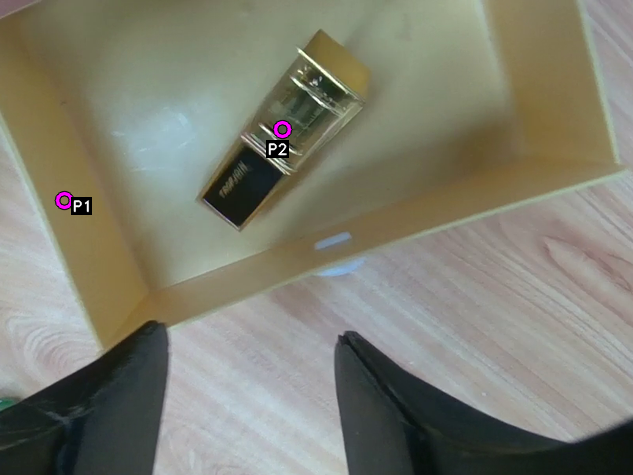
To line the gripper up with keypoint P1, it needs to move 6.9 centimetres left.
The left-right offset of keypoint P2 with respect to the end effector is 1.2 centimetres right.
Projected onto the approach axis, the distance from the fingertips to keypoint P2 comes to 8.2 centimetres.
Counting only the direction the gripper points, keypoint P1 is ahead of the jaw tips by 6.0 centimetres.
